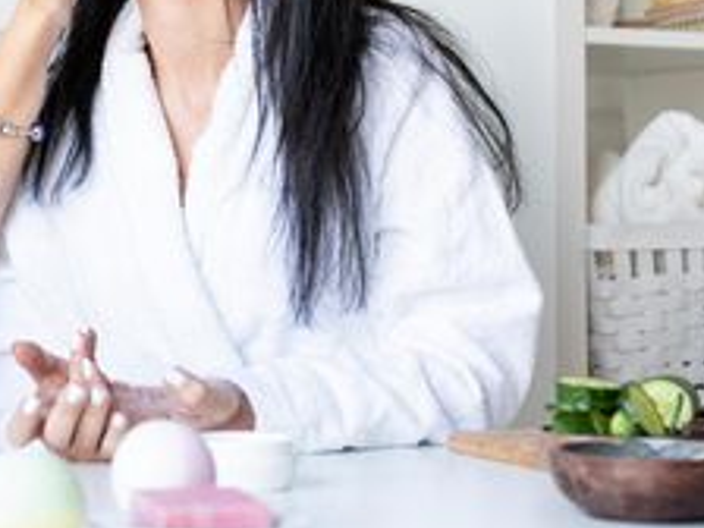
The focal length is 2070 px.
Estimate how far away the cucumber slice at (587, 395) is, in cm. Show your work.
Edge pixels: (553, 393), (621, 396)
Actual size ≈ 6.1 cm
Size in pixels = sqrt((621 - 553)^2 + (396 - 393)^2) = 68 px
Distance from the camera = focal length * actual size / size in pixels = 2070 * 6.1 / 68 = 185.7 cm
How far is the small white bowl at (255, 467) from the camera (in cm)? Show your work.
Edge pixels: (210, 455), (296, 455)
Actual size ≈ 6.8 cm
Size in pixels = 296 - 210 = 86 px
Distance from the camera = focal length * actual size / size in pixels = 2070 * 6.8 / 86 = 163.7 cm
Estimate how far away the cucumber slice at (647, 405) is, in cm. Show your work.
Edge pixels: (631, 383), (657, 434)
Actual size ≈ 5.0 cm
Size in pixels = sqrt((657 - 631)^2 + (434 - 383)^2) = 57 px
Distance from the camera = focal length * actual size / size in pixels = 2070 * 5.0 / 57 = 181.6 cm
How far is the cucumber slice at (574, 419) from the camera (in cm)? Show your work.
Edge pixels: (548, 426), (600, 430)
Actual size ≈ 4.8 cm
Size in pixels = sqrt((600 - 548)^2 + (430 - 426)^2) = 52 px
Distance from the camera = focal length * actual size / size in pixels = 2070 * 4.8 / 52 = 191.1 cm
